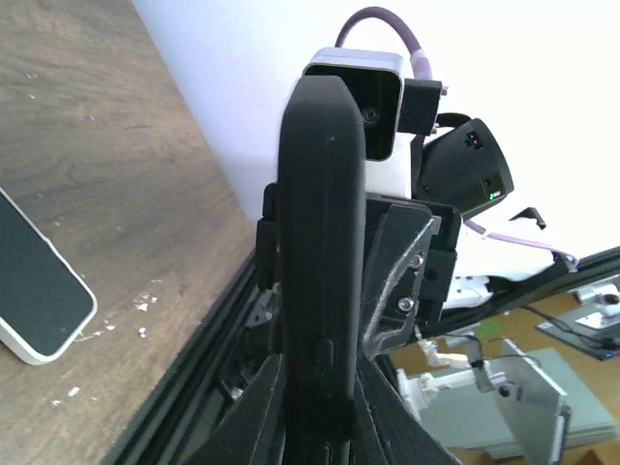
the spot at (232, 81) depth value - 722 millimeters
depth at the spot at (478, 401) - 3211 millimeters
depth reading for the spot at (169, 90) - 645 millimeters
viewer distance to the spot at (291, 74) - 710 millimeters
